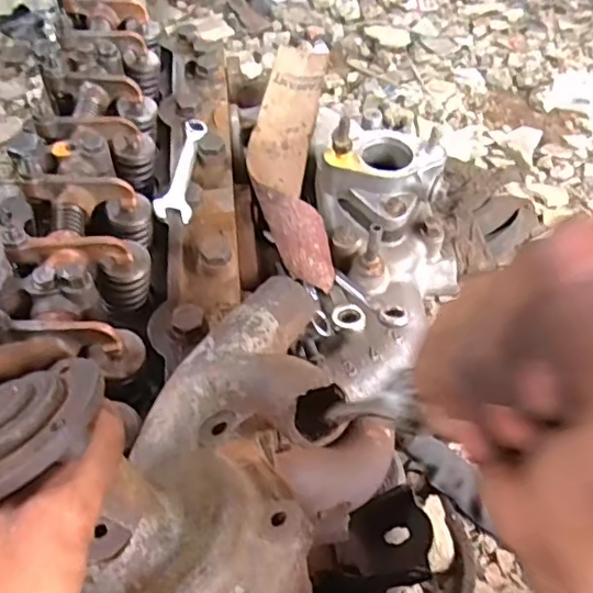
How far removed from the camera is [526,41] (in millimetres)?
1691

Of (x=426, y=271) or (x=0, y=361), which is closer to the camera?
(x=0, y=361)

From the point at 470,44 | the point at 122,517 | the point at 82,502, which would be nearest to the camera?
the point at 82,502

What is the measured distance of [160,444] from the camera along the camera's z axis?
11.39 inches

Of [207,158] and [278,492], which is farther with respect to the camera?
[207,158]

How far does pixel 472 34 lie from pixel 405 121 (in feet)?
1.66

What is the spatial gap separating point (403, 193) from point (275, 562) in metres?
0.27

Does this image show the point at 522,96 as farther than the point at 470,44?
No

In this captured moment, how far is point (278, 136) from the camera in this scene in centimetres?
50.9

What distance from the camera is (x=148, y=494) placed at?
9.38 inches

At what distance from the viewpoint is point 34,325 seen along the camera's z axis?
0.31m

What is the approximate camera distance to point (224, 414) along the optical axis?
0.951ft

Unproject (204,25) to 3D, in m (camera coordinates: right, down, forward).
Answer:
(-0.245, -0.724, 1.631)

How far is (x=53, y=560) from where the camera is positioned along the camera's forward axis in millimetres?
190

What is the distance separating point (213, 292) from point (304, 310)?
0.09 metres

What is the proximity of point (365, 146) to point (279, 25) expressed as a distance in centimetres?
134.1

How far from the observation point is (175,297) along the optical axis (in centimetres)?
39.0

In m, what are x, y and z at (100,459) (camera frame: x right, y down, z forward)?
(-0.067, 0.055, 0.207)

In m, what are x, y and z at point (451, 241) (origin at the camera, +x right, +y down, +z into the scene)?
(0.294, -0.105, 1.154)

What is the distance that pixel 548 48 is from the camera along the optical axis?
1.67 meters

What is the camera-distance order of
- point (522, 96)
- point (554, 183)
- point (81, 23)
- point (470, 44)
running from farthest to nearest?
point (470, 44) → point (522, 96) → point (554, 183) → point (81, 23)

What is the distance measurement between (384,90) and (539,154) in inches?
15.90

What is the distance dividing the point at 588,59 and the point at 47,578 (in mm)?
1823
